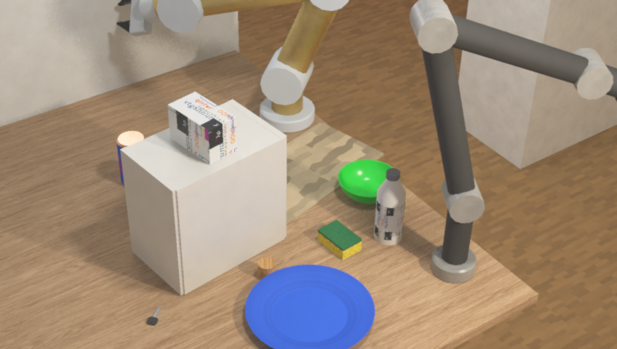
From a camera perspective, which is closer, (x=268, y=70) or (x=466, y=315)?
(x=466, y=315)

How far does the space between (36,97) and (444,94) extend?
1179 millimetres

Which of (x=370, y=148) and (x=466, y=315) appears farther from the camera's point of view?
(x=370, y=148)

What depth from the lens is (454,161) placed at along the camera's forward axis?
1947mm

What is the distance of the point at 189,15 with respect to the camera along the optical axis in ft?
7.74

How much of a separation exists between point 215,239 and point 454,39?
64.4 cm

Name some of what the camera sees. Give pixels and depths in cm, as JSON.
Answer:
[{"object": "bowl", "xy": [363, 179], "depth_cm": 238.3}, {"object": "cylinder", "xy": [265, 267], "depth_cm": 209.8}]

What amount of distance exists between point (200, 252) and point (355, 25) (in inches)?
115.04

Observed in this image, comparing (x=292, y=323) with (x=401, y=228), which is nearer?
(x=292, y=323)

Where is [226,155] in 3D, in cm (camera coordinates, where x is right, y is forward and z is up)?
(-16.1, 200.2, 3.7)

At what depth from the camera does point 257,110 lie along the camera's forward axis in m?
2.63

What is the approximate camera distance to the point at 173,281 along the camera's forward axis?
207.4 centimetres

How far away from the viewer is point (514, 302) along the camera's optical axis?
6.819 feet

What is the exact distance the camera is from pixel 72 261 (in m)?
2.15

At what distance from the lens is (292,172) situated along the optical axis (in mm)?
2411

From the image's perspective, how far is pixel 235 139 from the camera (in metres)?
2.00

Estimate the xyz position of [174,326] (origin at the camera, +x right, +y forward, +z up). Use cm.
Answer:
(-26.4, 200.7, -30.1)

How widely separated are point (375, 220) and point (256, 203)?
0.28 m
